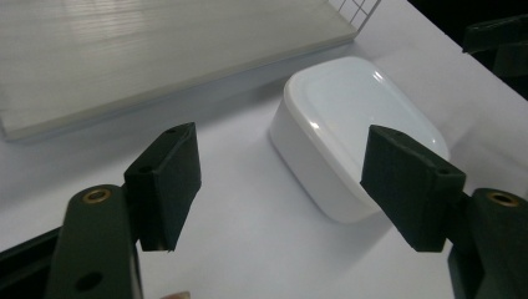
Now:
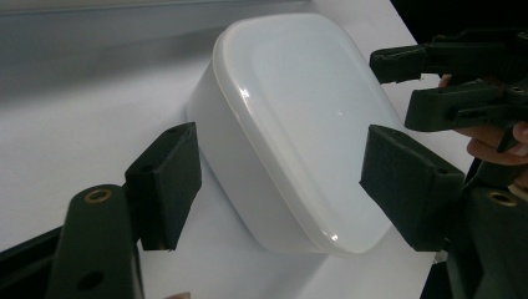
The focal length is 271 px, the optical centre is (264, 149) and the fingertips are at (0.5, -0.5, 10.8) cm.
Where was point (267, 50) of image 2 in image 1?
[317, 85]
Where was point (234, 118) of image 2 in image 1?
[303, 133]
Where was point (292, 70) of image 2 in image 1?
[336, 95]
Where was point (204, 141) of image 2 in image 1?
[283, 150]
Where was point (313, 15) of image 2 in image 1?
[349, 58]
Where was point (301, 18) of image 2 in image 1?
[341, 61]
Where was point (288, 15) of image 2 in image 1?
[331, 61]
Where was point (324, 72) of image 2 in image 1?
[360, 95]
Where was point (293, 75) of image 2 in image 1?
[337, 98]
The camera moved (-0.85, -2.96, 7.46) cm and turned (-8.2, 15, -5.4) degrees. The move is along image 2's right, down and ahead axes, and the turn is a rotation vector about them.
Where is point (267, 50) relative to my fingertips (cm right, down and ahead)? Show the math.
In image 1: (317, 85)
Lens distortion: small, but the parallax is too slight for a reliable depth
Depth by eye: about 13.0 cm
Right of the camera = (x - centre x) * depth / focal length = (267 - 264) * 13.0 / 271 = 0.1 cm
Down from the camera = (y - centre y) * depth / focal length = (50 - 149) * 13.0 / 271 = -4.7 cm
From the fingertips = (right, down, depth) - fingertips = (0.1, -4.7, 13.0) - (0.5, -0.5, 10.8) = (-0.4, -4.2, 2.2) cm
Between the fingers? no
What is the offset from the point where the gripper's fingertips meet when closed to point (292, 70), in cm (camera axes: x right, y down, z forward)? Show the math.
In image 1: (336, 95)
Lens distortion: small
With the camera's turn undone = (336, 95) rotated by (8.2, -15, 5.4) degrees = (271, 60)
Shift in x = 271 - 292 = -21 px
Pixels from centre = 271 - 264 = 7 px
Depth = (focal length * move right - pixels from centre * move ahead) / shift = (271 * (-0.85) - 7 * 7.46) / (-21) = (-230.35 - 52.22) / (-21) = -282.57 / (-21) = 13.5 cm
Right of the camera = (x - centre x) * depth / focal length = (292 - 264) * 13.5 / 271 = 1.4 cm
Down from the camera = (y - centre y) * depth / focal length = (70 - 149) * 13.5 / 271 = -3.9 cm
From the fingertips = (right, down, depth) - fingertips = (1.4, -3.9, 13.5) - (0.5, -0.5, 10.8) = (0.9, -3.4, 2.7) cm
Between the fingers? no
